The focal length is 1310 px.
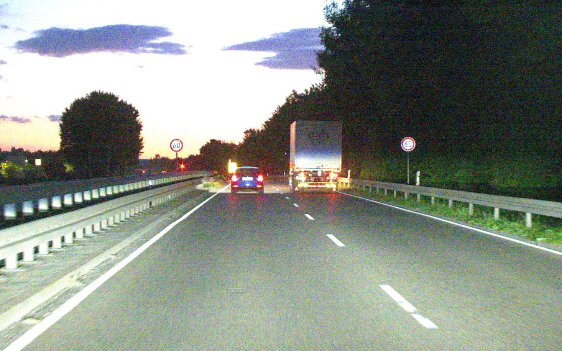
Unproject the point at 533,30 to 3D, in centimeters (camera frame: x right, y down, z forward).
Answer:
(583, -333, 3045)

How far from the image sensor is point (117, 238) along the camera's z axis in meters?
24.8

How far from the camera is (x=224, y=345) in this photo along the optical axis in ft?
36.5

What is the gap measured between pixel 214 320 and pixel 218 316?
0.36 metres

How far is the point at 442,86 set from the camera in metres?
46.3

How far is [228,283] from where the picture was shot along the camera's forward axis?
17.1 meters

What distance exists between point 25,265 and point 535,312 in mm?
6483

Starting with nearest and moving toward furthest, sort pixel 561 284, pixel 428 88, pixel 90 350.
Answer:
pixel 90 350
pixel 561 284
pixel 428 88

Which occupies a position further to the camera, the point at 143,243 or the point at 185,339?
the point at 143,243

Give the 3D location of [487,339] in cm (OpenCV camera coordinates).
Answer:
(185, 146, 1179)

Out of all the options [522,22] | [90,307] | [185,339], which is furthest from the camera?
[522,22]

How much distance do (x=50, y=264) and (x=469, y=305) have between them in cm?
627

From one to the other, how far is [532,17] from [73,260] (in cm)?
1483

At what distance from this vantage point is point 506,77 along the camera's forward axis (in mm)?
44702

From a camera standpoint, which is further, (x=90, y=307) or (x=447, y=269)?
(x=447, y=269)

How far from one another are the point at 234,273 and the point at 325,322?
6.02 meters

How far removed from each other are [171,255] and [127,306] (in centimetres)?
811

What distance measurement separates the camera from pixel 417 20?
5143cm

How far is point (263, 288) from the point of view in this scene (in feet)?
53.9

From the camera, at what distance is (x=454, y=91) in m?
45.0

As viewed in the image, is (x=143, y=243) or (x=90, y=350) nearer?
(x=90, y=350)

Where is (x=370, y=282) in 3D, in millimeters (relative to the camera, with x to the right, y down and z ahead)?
(1179, 1404, 17387)

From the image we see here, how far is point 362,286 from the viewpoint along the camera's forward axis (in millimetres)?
16765
